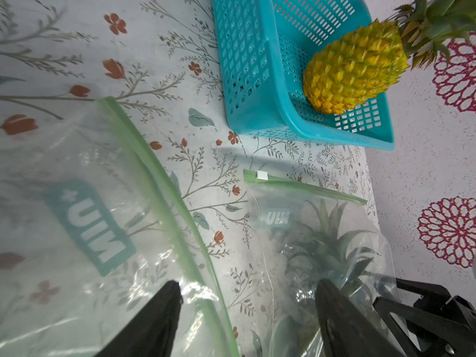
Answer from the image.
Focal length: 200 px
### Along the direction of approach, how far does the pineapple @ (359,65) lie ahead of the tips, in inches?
approx. 10.2in

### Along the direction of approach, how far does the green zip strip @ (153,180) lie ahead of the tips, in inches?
approx. 3.5in

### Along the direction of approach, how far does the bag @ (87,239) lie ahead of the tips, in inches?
approx. 1.7in

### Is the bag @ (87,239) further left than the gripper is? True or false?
true

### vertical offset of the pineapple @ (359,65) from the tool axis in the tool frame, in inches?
up: 3.7in

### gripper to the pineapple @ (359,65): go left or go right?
right

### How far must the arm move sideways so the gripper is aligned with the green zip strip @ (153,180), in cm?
left: 8.5cm

